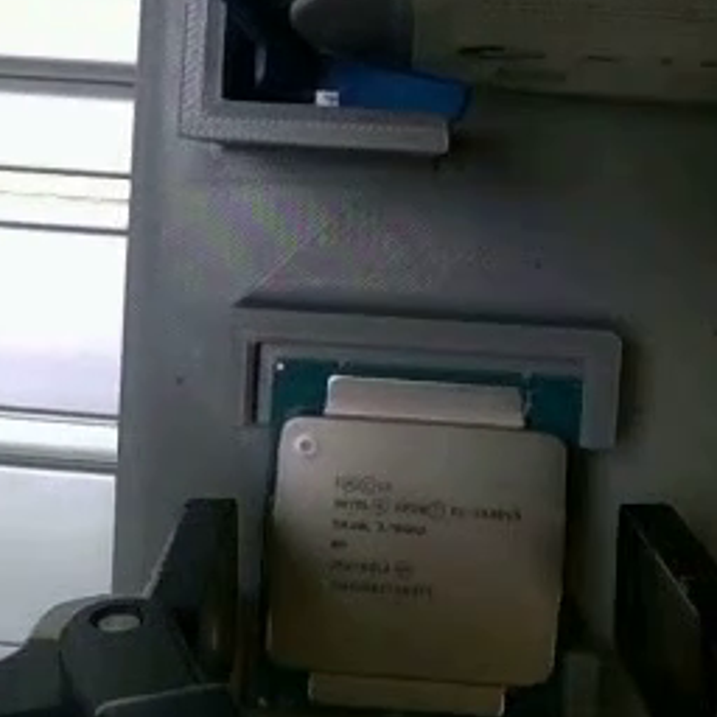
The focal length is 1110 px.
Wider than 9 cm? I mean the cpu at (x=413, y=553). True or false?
false
